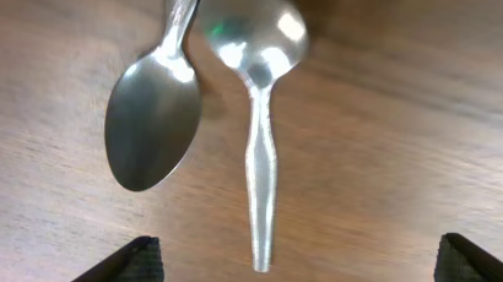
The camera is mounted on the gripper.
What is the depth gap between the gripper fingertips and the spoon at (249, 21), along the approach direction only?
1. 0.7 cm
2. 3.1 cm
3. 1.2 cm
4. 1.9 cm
2

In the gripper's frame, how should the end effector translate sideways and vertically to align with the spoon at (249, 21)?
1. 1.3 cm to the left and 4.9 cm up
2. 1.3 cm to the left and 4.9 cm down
1

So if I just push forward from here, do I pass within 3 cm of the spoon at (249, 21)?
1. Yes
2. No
2

